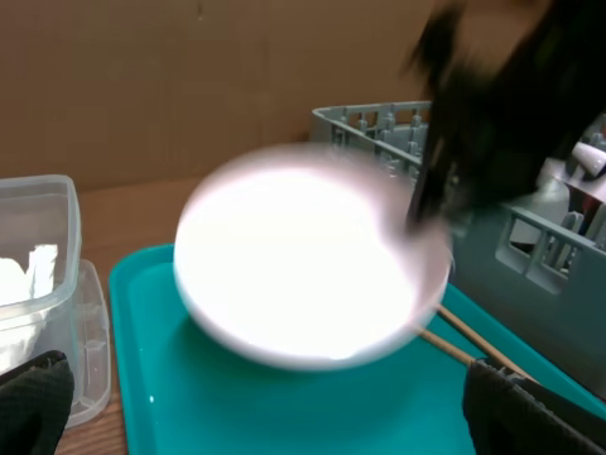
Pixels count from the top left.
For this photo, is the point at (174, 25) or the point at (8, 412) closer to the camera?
Pretty sure it's the point at (8, 412).
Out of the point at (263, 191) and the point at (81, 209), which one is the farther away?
The point at (81, 209) lies farther out.
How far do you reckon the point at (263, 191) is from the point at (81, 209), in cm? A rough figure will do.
Looks like 32 centimetres.
